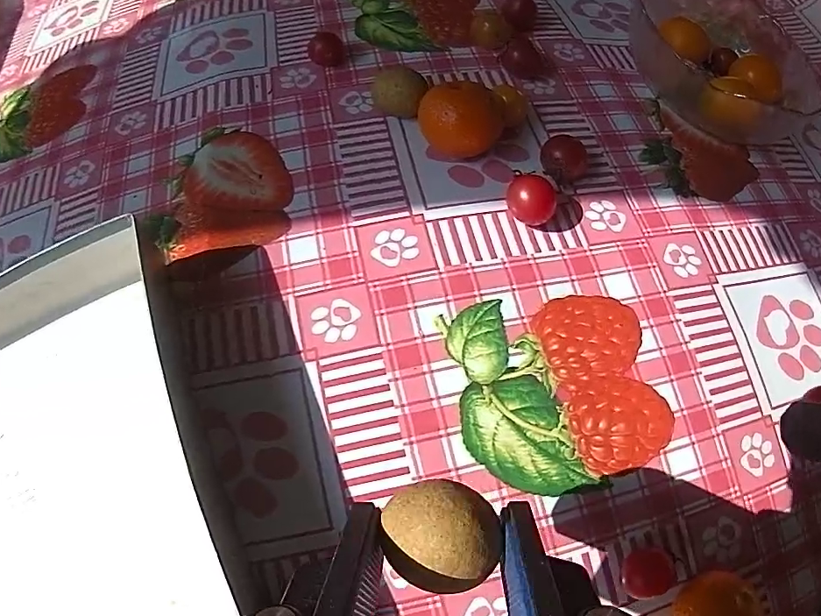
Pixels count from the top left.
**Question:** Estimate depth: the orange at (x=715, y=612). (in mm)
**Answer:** Its depth is about 154 millimeters.

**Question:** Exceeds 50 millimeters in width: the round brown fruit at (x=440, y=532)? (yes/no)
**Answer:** No

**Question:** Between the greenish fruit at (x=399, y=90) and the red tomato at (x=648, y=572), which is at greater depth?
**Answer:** It's the greenish fruit.

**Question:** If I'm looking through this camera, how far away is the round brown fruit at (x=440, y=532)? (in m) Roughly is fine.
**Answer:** Depth: 0.11 meters.

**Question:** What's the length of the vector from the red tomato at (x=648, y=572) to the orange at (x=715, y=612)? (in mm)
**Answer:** It's about 29 millimeters.

